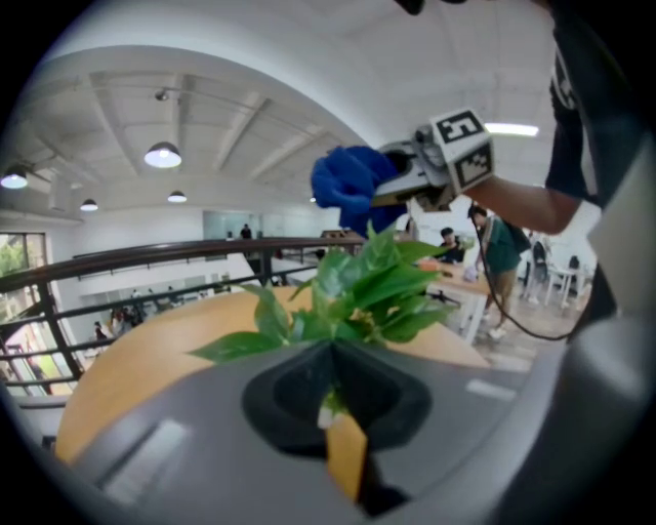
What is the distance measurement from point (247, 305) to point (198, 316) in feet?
0.642

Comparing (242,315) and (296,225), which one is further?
(296,225)

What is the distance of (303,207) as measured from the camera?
760.6 cm

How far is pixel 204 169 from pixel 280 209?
3.611 m

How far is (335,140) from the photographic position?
3350 millimetres

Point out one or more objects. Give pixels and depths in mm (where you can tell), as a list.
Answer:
- plant stem [330,395]
- cloth [349,186]: 171 mm
- leaves [360,293]

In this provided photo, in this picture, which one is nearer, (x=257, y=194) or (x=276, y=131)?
(x=276, y=131)

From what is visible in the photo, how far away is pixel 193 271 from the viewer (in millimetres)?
4607

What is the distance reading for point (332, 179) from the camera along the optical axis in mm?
165

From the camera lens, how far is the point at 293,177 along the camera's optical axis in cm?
565.2

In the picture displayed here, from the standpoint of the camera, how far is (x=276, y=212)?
22.320 feet

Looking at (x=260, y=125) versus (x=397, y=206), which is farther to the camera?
(x=260, y=125)

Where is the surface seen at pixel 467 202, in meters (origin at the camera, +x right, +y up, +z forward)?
(4.651, 2.020, 3.944)

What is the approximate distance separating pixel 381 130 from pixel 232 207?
592.2 centimetres

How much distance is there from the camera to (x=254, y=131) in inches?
113.75

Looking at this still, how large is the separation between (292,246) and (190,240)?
18.946 ft

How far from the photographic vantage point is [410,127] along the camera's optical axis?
2.642m

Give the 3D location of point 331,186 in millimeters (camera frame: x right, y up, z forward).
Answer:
(2, 88, 165)
